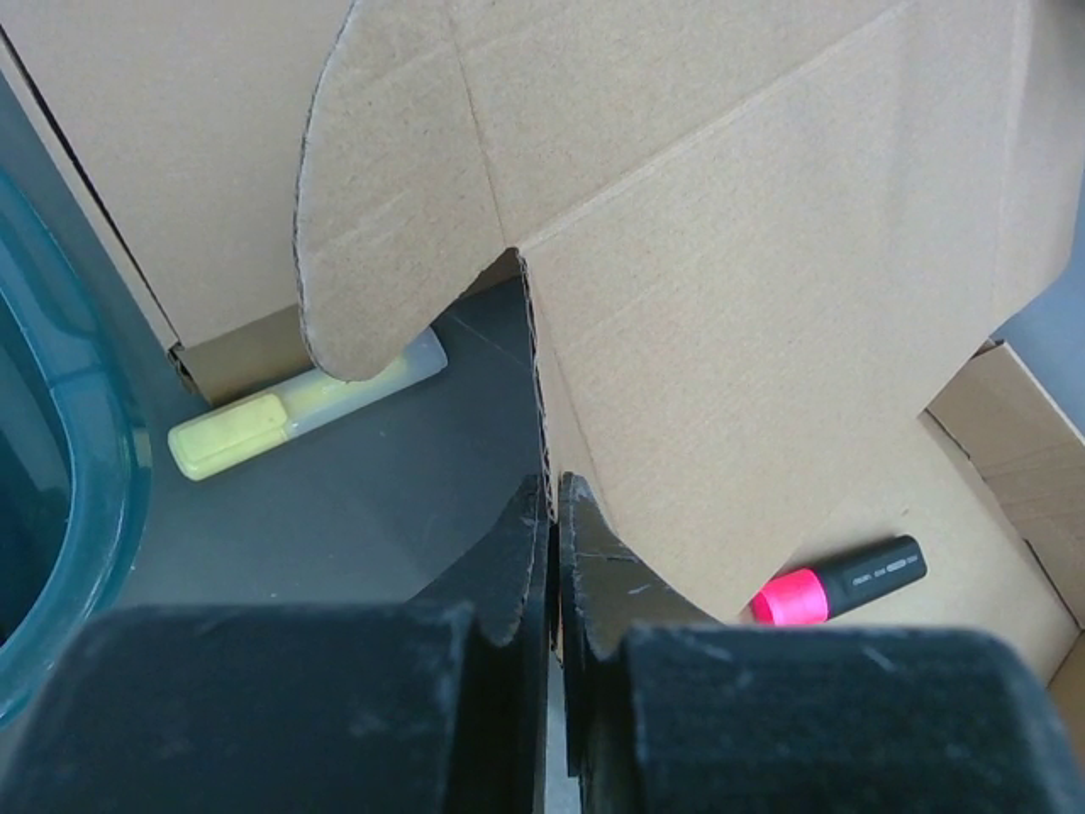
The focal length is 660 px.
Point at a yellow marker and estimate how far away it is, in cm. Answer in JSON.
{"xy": [246, 428], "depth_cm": 26.5}
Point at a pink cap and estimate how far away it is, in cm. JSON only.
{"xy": [792, 601], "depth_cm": 31.5}
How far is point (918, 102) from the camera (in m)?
0.24
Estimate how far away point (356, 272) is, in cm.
11.6
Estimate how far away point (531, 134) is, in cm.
13.4
